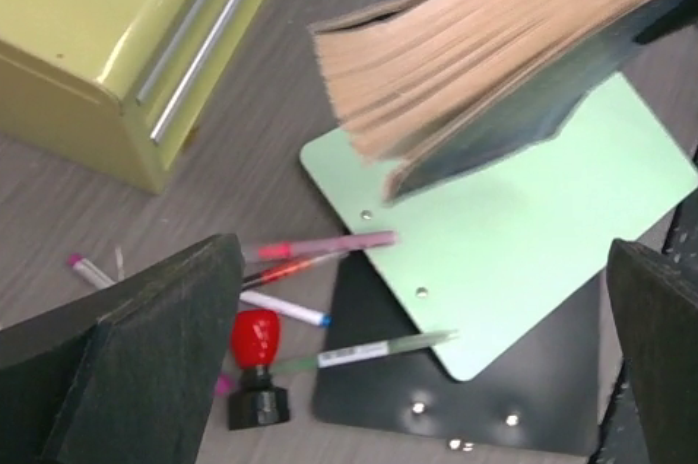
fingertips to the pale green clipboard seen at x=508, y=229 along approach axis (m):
0.22
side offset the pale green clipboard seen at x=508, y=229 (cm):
7 to the right
